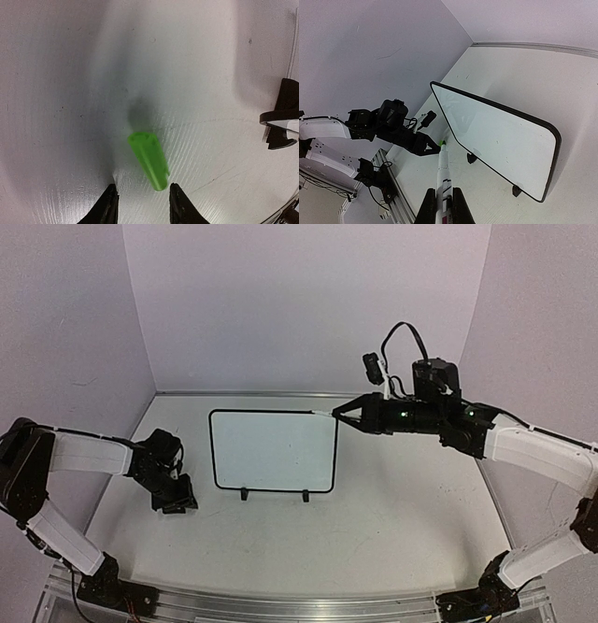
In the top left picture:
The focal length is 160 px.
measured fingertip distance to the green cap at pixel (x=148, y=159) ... 2.4 cm
